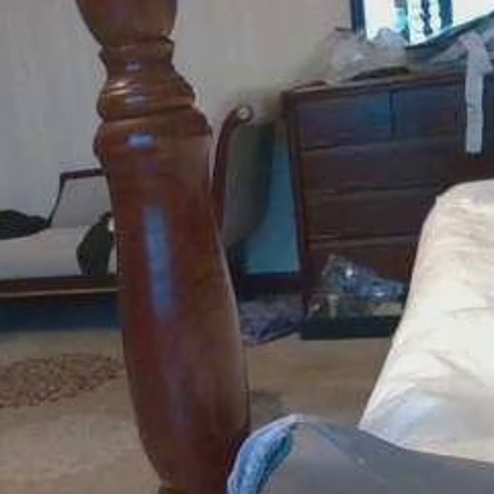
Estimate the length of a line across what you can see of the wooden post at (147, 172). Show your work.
Actual size ≈ 7.8 cm
Edge pixels: (106, 179), (208, 164)
Apparent size = √((208 − 106)² + (179 − 164)²) = 103 px
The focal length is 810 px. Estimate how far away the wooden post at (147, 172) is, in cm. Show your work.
Distance from the camera = focal length × actual size / apparent size = 810 × 7.8 / 103 = 61.3 cm
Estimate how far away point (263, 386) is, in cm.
254.1
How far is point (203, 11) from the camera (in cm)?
350.2
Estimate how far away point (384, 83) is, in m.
2.908
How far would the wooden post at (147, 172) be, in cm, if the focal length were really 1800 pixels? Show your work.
Distance from the camera = focal length × actual size / apparent size = 1800 × 7.8 / 103 = 136.3 cm
